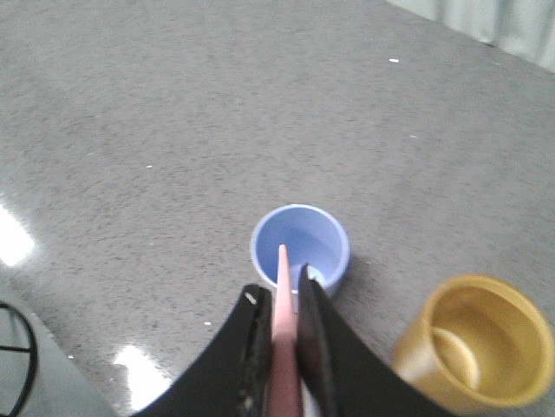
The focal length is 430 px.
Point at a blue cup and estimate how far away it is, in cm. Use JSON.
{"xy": [313, 234], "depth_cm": 39.4}
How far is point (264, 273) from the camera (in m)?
0.344
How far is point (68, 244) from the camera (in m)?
0.484
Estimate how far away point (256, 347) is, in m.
0.082
